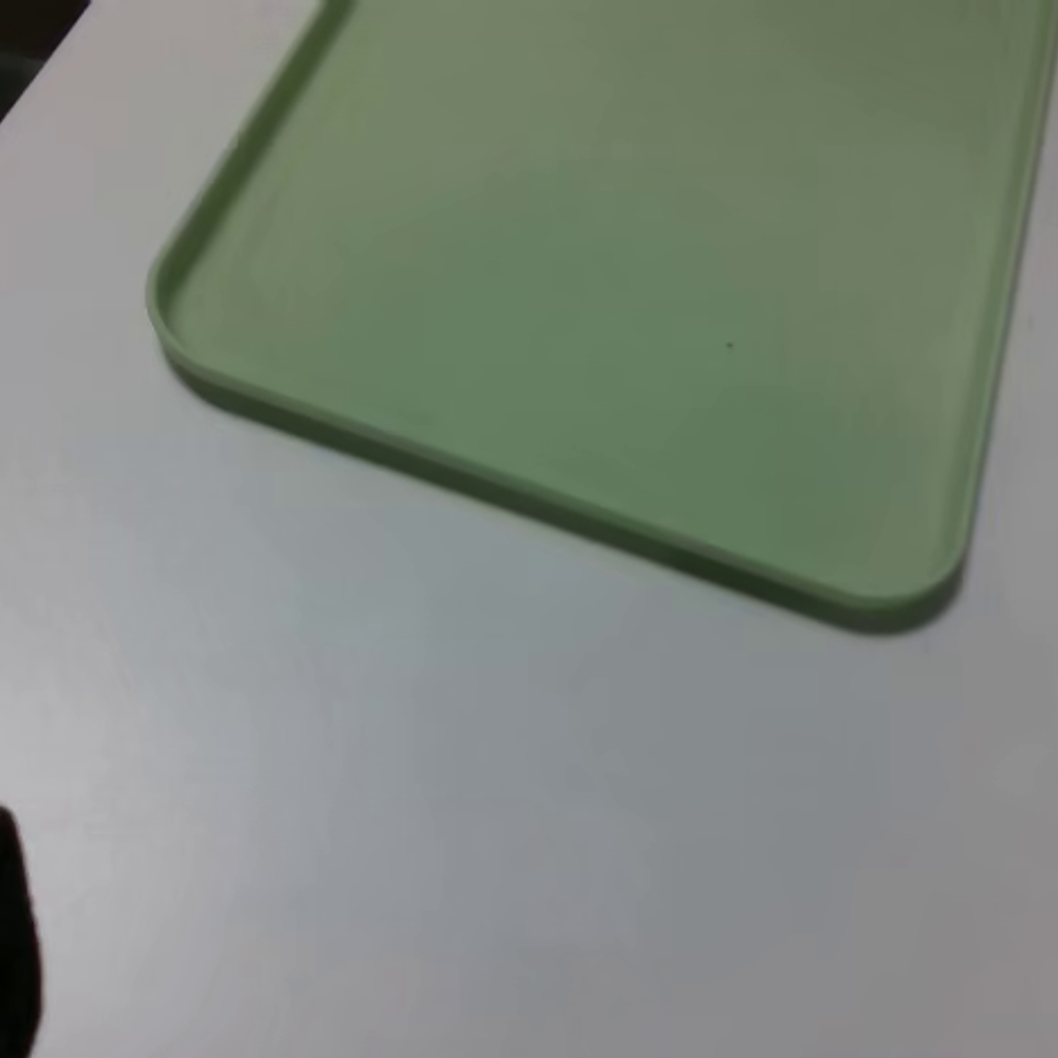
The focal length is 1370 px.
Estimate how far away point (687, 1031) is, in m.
0.338
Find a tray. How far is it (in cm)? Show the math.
Location: (642, 252)
Edge pixels: (213, 181), (1007, 323)
Span in pixels = √((1007 - 213)² + (323 - 181)²) = 807 px
Real span ≈ 26.2 cm
Distance from the camera = focal length × real span / span in pixels = 1370 × 26.2 / 807 = 44.5 cm
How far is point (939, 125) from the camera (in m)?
0.510
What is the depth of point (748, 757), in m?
0.376
